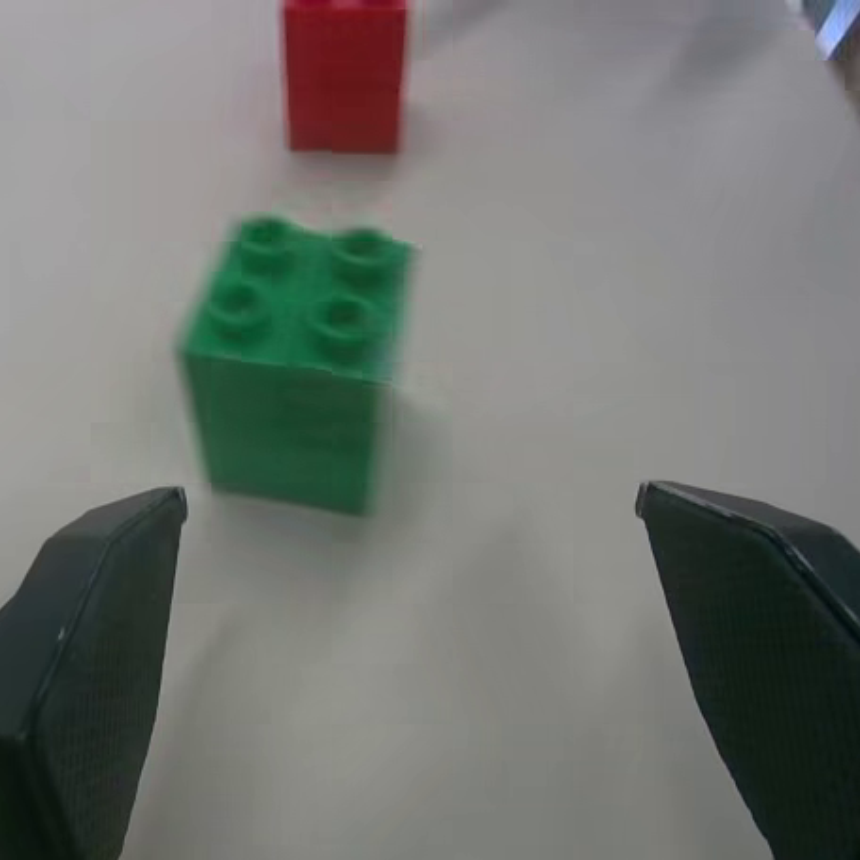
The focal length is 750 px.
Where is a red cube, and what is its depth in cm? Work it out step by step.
Pixel: (346, 72)
Edge pixels: (283, 77), (402, 77)
Size in the image = 402 − 283 = 119 px
Real size ≈ 3.0 cm
Distance from the camera = focal length × real size / size in the image = 750 × 3.0 / 119 = 18.9 cm
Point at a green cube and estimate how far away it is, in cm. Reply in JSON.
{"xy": [298, 357], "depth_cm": 10.5}
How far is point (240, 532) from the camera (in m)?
0.125
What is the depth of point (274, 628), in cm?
11.4
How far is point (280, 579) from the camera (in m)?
0.119
